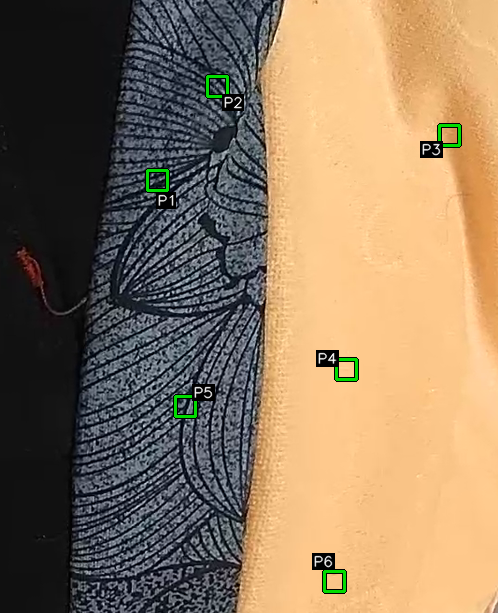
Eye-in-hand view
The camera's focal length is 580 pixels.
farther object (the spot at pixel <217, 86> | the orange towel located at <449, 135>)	orange towel located at <449, 135>
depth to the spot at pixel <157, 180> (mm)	125
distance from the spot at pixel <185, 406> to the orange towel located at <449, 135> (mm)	174
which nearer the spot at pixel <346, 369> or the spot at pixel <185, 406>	spot at pixel <185, 406>
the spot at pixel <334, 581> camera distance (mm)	187
